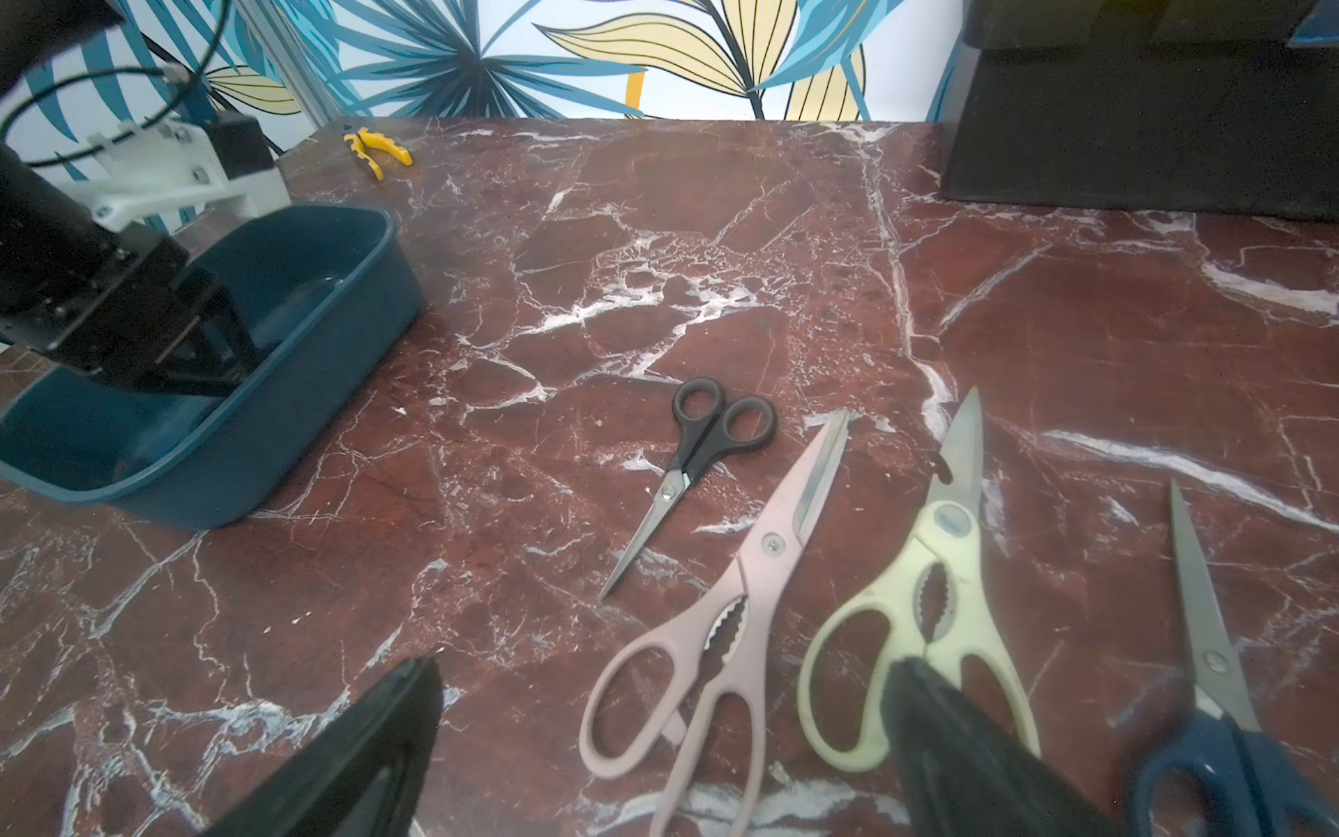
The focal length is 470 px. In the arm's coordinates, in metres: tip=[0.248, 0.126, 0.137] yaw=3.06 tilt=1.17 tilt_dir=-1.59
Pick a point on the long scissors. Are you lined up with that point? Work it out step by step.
Long scissors: pixel (946, 530)
Going straight down, the gripper lands at: (700, 757)
Offset right in the picture ≈ 0.117 m
Offset up in the picture ≈ 0.080 m
Picture right, in the arm's axes = (cos(yaw), sin(yaw)) = (cos(3.06), sin(3.06)) = (-0.997, 0.082)
Picture up, in the arm's axes = (-sin(yaw), cos(yaw)) = (-0.082, -0.997)
Move = offset right × picture right + offset up × picture up = 0.117 × (-0.997, 0.082) + 0.080 × (-0.082, -0.997) = (-0.123, -0.070) m
New position = tip + move = (0.248, 0.126) + (-0.123, -0.070) = (0.125, 0.056) m
Distance to move = √((-0.123)² + (-0.070)²) = 0.142 m
Lined up (within 0.02 m)? 0.142 ≥ 0.02, so no
